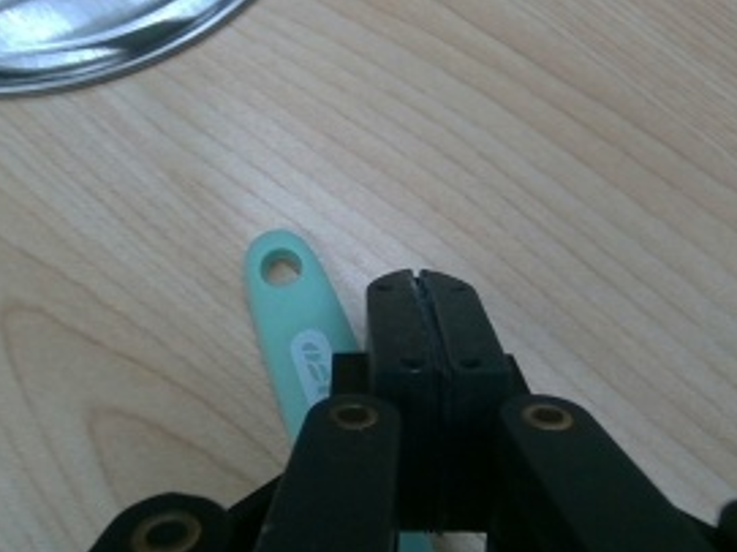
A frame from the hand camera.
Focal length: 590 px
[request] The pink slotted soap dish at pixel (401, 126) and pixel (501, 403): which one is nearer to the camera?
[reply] I can't tell, because I don't see any pink slotted soap dish.
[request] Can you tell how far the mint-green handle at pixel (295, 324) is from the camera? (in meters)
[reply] 0.112 m.
